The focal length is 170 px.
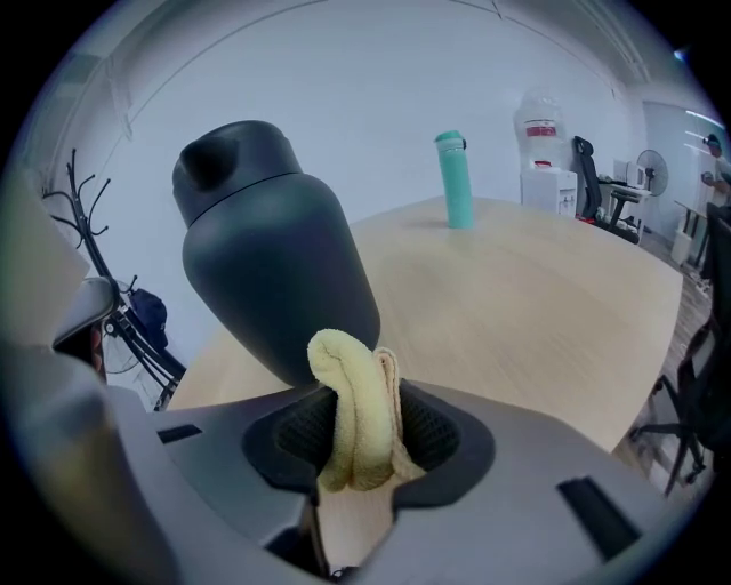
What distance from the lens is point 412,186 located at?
0.851 metres

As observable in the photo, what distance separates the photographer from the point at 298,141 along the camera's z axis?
65.1cm

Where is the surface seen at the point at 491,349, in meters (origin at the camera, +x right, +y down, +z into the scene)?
(0.115, 0.051, 0.142)

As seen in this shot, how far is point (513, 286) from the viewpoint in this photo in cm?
19.4

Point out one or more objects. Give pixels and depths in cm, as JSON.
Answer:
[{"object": "kettle", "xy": [275, 264], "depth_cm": 8.5}, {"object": "folded yellow cloth", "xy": [356, 406], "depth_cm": 8.0}]

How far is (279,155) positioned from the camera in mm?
84

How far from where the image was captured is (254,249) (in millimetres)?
77

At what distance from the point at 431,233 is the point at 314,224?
39.6cm

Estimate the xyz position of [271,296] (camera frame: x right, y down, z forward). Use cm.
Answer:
(-5.6, 0.1, 9.1)

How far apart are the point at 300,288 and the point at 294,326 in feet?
0.085

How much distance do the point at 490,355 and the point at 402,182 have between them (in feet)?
3.156

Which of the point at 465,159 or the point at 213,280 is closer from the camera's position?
the point at 213,280

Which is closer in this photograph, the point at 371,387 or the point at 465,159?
the point at 371,387

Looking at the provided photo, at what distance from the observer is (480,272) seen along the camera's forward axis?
0.781 feet

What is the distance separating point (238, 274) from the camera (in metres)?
0.079

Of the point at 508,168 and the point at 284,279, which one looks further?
the point at 508,168

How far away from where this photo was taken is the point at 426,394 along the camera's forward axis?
0.082m

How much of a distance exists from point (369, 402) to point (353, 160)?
3.242 ft
